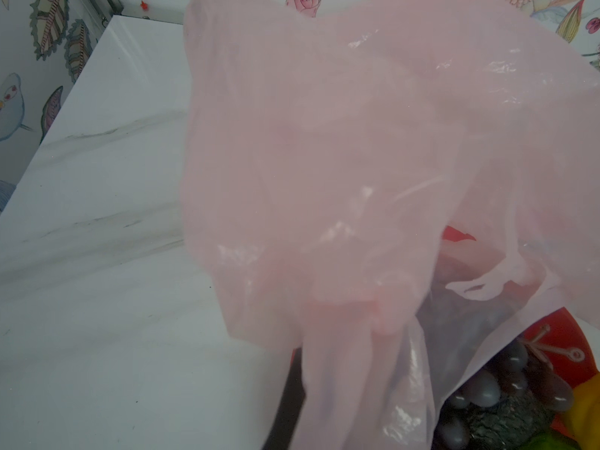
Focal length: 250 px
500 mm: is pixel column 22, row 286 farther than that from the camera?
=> No
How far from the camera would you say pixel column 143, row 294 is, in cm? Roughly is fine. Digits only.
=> 23
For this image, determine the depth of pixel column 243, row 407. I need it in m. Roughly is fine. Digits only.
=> 0.20
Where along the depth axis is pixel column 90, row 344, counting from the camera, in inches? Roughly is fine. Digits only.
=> 8
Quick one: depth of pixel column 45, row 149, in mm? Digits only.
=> 271
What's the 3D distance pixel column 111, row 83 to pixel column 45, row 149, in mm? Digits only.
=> 97
